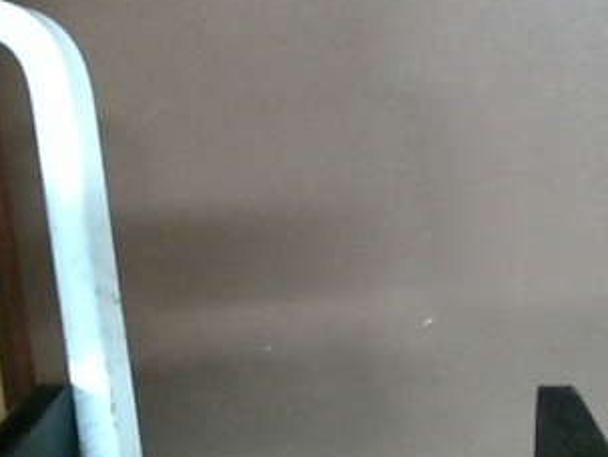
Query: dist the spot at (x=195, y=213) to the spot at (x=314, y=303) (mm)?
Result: 56
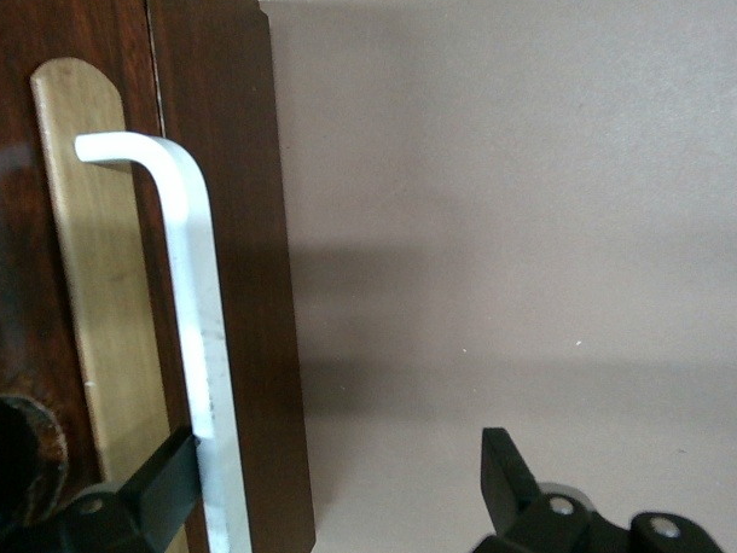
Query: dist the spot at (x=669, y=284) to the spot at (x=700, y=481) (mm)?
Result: 111
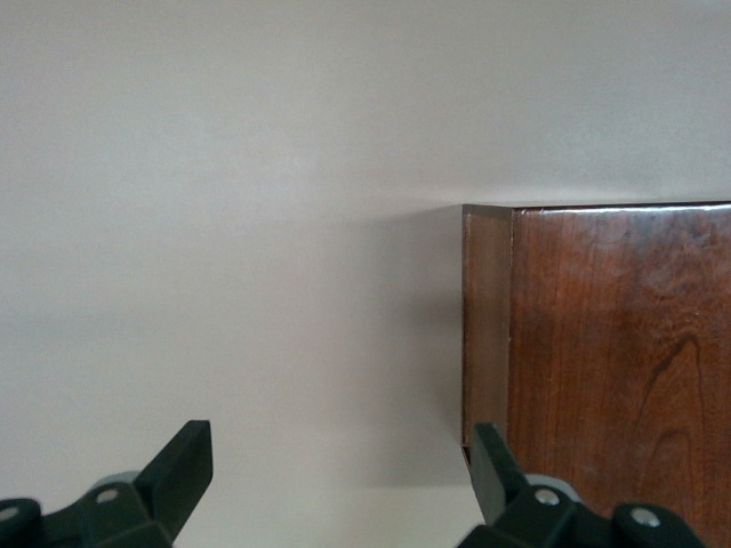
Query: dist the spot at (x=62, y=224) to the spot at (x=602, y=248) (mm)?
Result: 644
